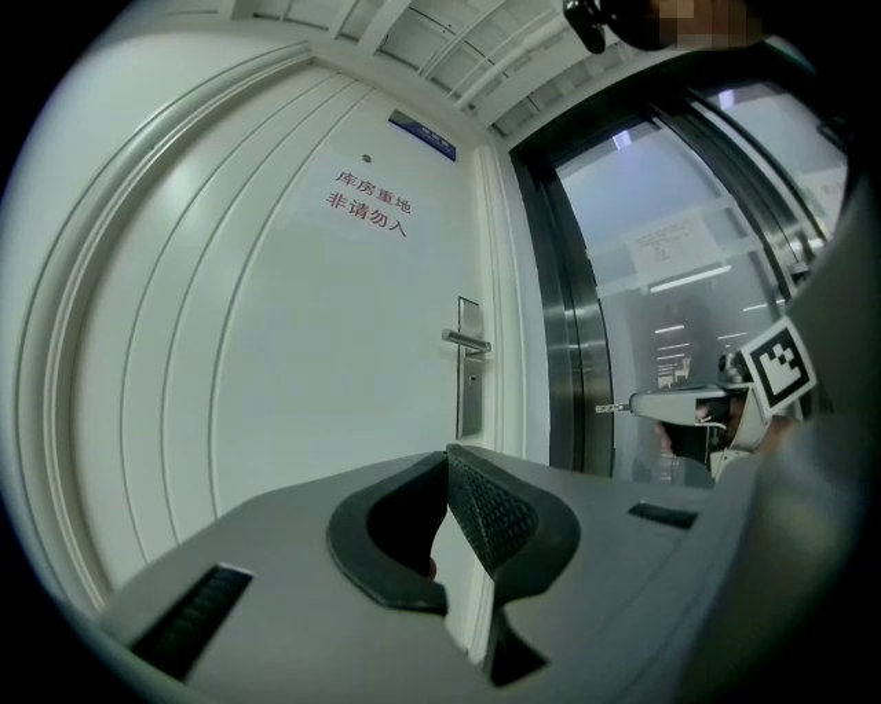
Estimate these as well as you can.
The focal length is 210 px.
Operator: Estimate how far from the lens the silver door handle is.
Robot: roughly 432 millimeters
